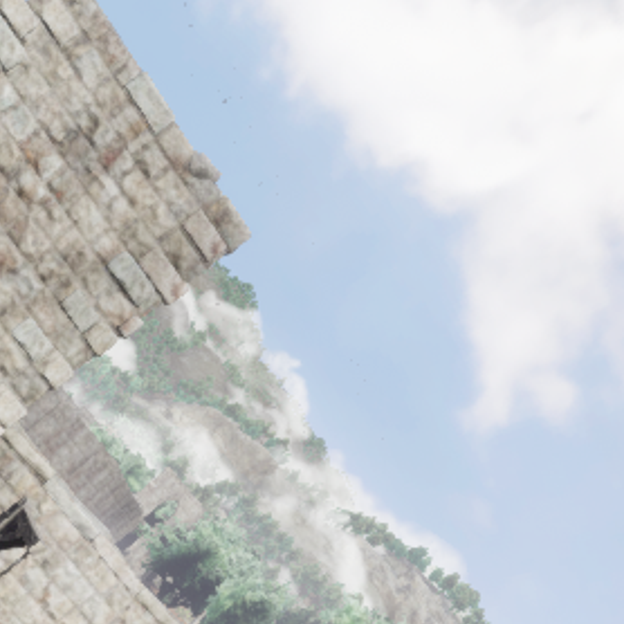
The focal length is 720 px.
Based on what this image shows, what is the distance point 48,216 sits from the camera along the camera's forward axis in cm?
980

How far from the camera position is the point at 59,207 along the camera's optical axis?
988cm

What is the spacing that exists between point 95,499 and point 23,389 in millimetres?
31123

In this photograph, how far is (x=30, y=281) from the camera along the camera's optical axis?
963 cm

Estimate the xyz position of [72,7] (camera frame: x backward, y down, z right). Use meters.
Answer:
(-10.13, -4.06, -3.33)

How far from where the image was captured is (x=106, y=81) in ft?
33.7

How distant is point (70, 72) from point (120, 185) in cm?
159

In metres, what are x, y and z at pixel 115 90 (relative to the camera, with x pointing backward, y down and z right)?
(-10.33, -3.02, -2.82)

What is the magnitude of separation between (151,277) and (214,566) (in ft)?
146

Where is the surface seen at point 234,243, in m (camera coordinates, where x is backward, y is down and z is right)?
(-11.00, -0.96, -1.24)

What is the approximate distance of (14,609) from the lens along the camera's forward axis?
1023 cm

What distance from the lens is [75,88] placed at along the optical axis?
10.1 metres

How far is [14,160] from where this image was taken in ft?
31.7

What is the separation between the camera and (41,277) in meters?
9.71

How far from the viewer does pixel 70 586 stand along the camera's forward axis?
1065cm
